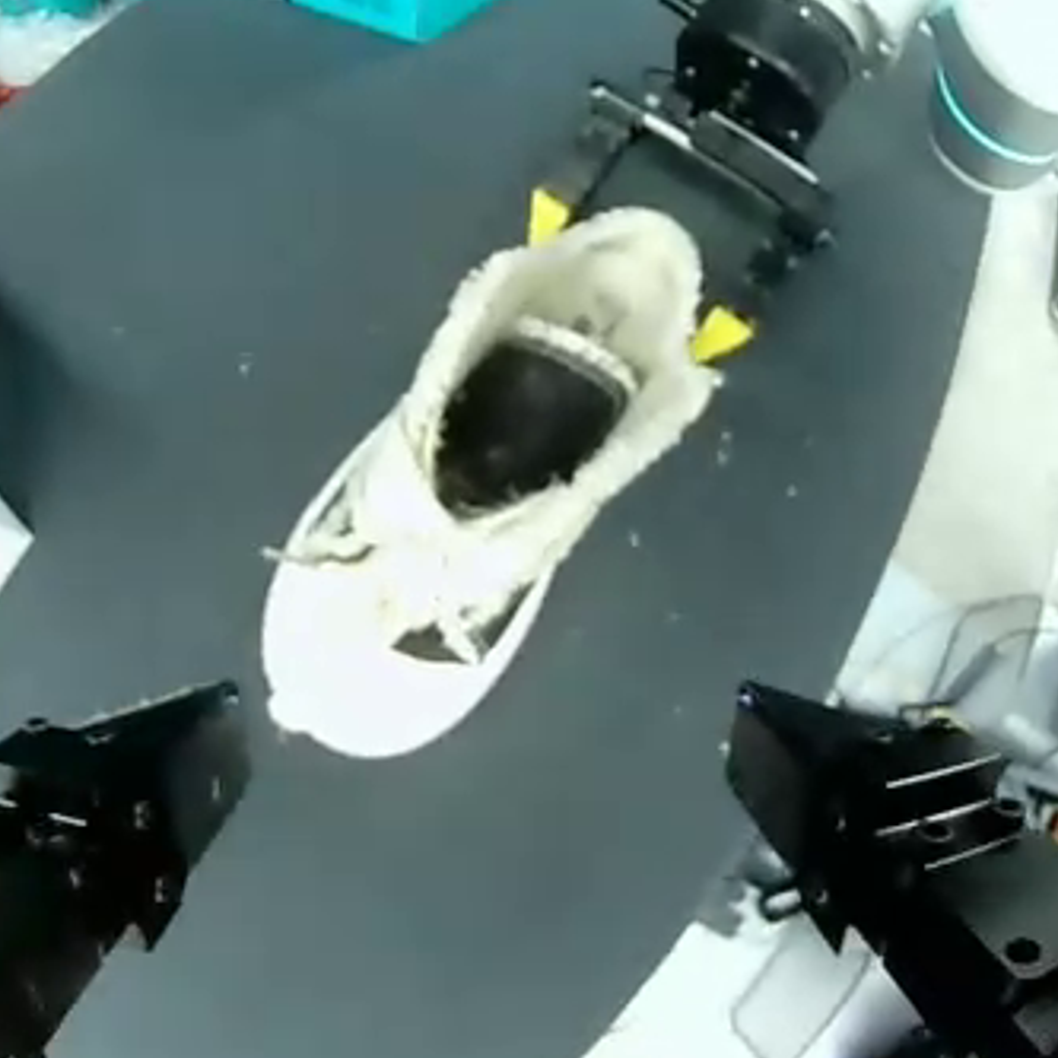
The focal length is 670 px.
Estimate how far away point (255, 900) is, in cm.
23.3
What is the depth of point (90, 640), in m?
0.26
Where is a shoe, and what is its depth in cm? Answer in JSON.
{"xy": [554, 382], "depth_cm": 23.5}
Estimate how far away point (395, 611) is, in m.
0.21
